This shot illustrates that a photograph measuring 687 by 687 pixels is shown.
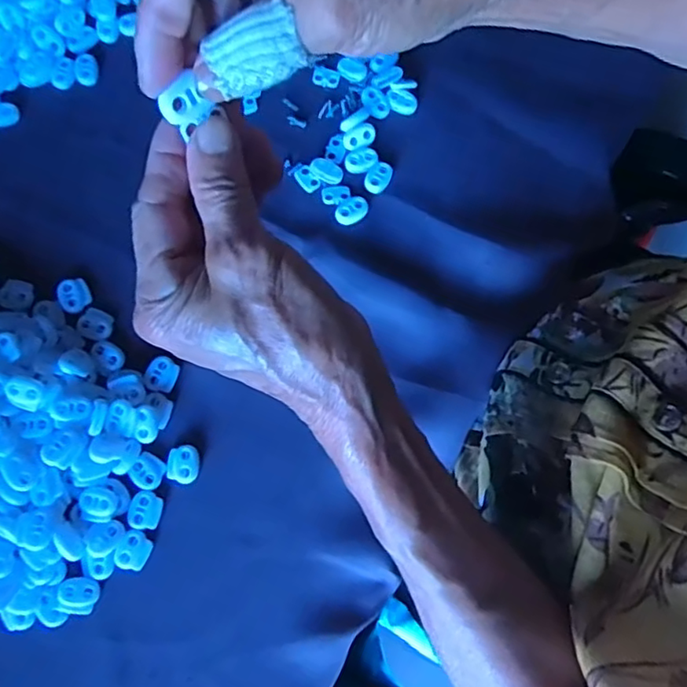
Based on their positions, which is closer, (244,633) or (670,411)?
(670,411)

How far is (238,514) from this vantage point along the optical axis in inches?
13.96

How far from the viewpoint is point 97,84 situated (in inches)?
15.90

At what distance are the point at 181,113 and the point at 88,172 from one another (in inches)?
8.84

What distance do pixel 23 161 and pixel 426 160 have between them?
271 millimetres

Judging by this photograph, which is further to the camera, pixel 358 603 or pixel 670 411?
pixel 358 603

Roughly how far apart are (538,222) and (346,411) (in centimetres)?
24.1

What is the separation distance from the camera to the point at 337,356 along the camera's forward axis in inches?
8.25

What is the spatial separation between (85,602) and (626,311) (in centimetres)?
34.6

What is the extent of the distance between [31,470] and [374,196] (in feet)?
0.870

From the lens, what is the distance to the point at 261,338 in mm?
203

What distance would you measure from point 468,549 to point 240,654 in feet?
0.551

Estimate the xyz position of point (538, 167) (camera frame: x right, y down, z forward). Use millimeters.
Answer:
(131, -118, 398)

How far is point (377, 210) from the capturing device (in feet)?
1.274

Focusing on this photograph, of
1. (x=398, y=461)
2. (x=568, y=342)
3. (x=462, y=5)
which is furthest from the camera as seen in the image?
(x=568, y=342)

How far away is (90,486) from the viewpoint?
1.121 ft

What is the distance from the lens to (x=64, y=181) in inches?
15.57

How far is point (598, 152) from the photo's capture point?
39.7cm

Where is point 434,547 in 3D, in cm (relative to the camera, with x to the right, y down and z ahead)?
(3.7, 8.2, 23.8)

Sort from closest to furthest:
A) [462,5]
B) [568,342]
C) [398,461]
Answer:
[462,5] < [398,461] < [568,342]

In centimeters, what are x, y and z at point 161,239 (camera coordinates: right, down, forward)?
(-6.4, -3.7, 20.7)

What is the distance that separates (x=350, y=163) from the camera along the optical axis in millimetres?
394
